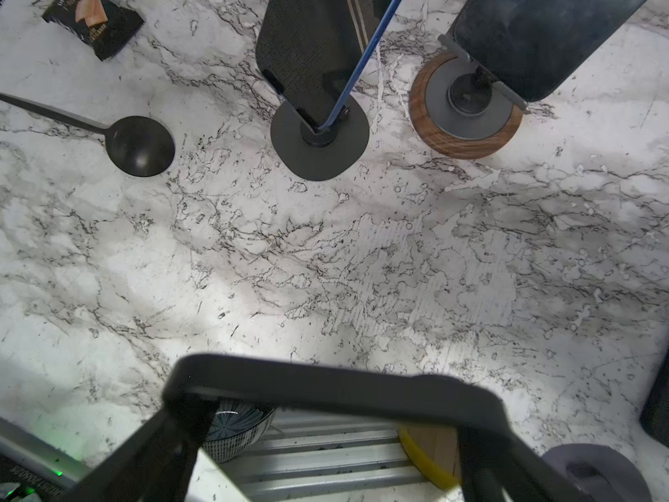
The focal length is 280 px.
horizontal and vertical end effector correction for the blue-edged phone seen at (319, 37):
0.6 centimeters left, 11.5 centimeters up
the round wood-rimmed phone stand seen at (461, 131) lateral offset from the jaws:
11.0 centimeters right
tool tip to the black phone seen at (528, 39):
20.9 centimeters
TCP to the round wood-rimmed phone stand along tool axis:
18.8 centimeters
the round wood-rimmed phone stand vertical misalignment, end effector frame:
6.2 centimeters up
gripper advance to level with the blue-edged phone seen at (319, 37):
12.9 centimeters
